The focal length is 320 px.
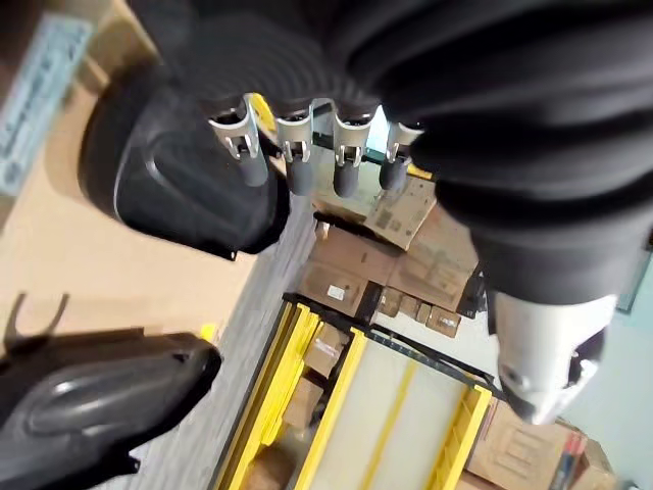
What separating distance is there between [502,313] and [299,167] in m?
0.125

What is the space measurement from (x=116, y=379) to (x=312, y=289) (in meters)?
1.778

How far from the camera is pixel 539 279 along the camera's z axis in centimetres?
6.6

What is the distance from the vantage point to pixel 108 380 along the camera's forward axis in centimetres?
34.4

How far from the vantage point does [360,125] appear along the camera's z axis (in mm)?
144

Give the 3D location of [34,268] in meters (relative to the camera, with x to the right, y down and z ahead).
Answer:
(-0.264, 0.005, 0.281)

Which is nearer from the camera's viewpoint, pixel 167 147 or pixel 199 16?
pixel 199 16

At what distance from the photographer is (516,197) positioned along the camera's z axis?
6.1cm

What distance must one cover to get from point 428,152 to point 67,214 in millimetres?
343

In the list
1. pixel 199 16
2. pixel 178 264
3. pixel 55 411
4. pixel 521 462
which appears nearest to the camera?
pixel 199 16

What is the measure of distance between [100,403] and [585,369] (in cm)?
43.6

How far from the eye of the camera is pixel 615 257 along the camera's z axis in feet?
0.198

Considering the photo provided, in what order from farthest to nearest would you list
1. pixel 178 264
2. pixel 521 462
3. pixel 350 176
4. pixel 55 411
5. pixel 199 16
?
pixel 521 462 → pixel 178 264 → pixel 55 411 → pixel 350 176 → pixel 199 16

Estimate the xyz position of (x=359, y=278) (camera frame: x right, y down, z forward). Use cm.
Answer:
(17.5, 9.7, 204.4)

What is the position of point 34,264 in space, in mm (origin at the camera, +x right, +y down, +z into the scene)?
(-263, 2, 281)

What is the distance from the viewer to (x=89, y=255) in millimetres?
313

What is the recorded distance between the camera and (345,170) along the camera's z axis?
7.33 inches

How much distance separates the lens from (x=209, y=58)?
77 millimetres

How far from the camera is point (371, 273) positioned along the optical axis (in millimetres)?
2022

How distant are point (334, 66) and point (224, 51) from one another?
0.026 metres

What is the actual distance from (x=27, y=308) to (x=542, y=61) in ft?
1.294

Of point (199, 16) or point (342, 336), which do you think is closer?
point (199, 16)

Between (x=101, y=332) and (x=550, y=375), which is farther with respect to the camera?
(x=101, y=332)
